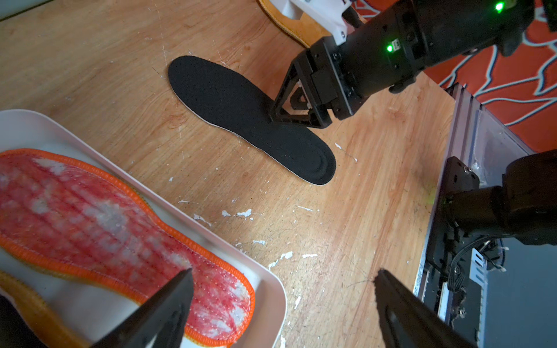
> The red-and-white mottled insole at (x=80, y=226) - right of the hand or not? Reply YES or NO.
NO.
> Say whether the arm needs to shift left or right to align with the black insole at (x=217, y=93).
Left.
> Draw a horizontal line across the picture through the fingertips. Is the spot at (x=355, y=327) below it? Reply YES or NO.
YES.
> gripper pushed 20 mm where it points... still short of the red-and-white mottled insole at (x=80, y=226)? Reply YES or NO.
YES.
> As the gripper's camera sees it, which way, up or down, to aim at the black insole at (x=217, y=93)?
Up.
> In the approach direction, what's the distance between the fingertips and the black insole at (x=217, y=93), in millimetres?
189 mm.
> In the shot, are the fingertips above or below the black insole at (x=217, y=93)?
Below.
